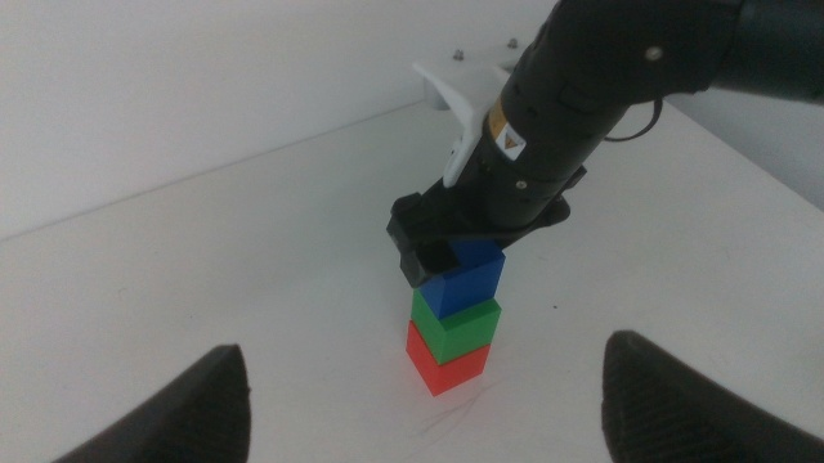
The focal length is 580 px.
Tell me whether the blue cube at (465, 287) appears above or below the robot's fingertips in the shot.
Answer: Above
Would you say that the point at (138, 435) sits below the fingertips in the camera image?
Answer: Yes
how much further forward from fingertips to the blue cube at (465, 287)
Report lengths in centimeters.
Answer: 27.1 cm
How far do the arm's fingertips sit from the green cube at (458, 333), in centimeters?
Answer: 32.2 cm
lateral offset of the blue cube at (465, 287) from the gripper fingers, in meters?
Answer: Right 0.034 m
